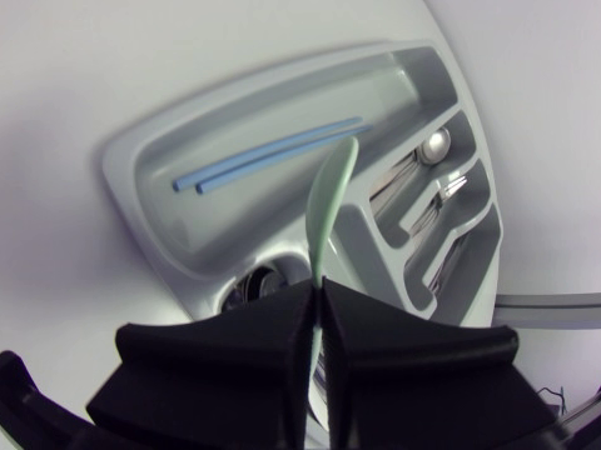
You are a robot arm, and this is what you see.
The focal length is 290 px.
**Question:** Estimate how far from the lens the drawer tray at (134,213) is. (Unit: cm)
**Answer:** Approximately 11.6 centimetres

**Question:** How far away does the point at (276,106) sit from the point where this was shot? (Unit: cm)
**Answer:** Approximately 19.7 centimetres

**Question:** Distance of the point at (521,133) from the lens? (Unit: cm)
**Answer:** Approximately 45.3 centimetres

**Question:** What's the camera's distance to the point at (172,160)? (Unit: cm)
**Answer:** Approximately 15.3 centimetres

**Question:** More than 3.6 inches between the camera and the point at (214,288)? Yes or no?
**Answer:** Yes

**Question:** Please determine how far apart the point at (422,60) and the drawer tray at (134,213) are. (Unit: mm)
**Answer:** Approximately 336 millimetres

